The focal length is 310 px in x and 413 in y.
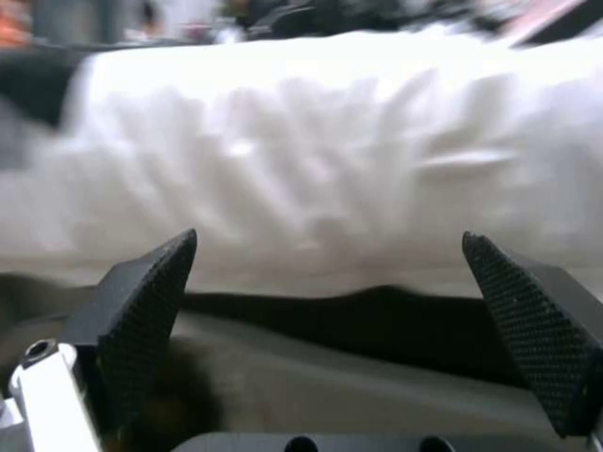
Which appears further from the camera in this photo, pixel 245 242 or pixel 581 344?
pixel 245 242

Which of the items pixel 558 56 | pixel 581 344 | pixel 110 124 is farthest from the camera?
pixel 110 124

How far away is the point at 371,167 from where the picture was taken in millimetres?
231

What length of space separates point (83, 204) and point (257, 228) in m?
0.199

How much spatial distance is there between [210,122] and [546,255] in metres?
0.275

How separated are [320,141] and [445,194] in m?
0.097

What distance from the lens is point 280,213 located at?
10.38 inches

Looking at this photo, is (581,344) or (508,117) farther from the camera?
(508,117)

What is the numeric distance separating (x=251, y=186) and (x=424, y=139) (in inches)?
5.53

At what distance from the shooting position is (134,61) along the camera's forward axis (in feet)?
0.899

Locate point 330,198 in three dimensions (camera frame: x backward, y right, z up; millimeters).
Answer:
(-248, 22, 16)

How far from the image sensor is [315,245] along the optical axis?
0.265m

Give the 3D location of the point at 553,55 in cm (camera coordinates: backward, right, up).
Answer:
(-21.1, 17.2, 8.8)

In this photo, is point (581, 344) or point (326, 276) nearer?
point (581, 344)

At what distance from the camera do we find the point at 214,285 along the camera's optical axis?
1.056 feet

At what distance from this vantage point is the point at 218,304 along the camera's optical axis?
34.9cm

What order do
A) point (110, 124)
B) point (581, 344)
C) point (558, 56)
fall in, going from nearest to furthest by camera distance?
1. point (581, 344)
2. point (558, 56)
3. point (110, 124)

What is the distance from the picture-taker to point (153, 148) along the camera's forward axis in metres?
0.280

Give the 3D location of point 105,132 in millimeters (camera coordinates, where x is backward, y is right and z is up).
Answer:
(-290, -189, 67)

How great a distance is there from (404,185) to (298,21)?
1.285ft

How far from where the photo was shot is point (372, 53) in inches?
9.03

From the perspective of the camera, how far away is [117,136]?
0.288 m

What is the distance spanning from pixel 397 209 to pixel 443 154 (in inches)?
1.72
